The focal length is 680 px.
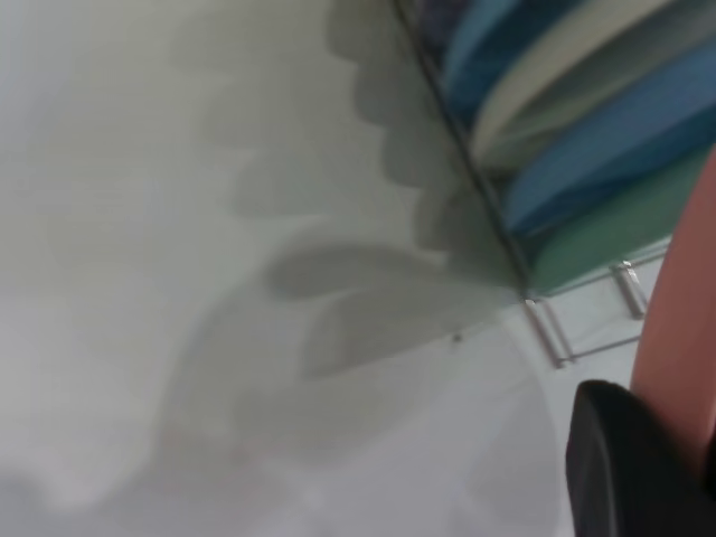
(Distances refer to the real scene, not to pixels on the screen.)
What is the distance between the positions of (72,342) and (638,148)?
0.749ft

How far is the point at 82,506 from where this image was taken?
9.89 inches

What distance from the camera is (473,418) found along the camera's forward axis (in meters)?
0.35

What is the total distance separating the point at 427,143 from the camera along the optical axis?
384 millimetres

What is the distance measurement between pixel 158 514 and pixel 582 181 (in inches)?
8.41

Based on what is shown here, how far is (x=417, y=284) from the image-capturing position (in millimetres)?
357

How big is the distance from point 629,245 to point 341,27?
19.4 centimetres

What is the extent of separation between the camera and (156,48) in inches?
12.33

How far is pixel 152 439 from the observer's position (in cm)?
27.0

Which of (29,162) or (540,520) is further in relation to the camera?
(540,520)

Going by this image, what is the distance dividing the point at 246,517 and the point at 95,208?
140 millimetres

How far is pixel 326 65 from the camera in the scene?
360 mm

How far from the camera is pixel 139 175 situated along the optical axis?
29.4 centimetres

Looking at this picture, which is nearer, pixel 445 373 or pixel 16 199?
pixel 16 199

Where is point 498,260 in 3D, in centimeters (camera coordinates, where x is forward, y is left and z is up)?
(39.0, -7.6, 0.9)

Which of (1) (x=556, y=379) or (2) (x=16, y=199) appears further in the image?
(1) (x=556, y=379)

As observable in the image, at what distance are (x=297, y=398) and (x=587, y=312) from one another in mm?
203

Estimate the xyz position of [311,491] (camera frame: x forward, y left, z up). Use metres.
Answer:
(0.298, 0.023, -0.094)

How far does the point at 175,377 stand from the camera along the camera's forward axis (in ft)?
0.92

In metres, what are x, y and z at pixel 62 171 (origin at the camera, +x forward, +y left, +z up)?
(0.277, 0.122, 0.042)

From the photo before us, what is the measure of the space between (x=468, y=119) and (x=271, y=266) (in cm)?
13.1
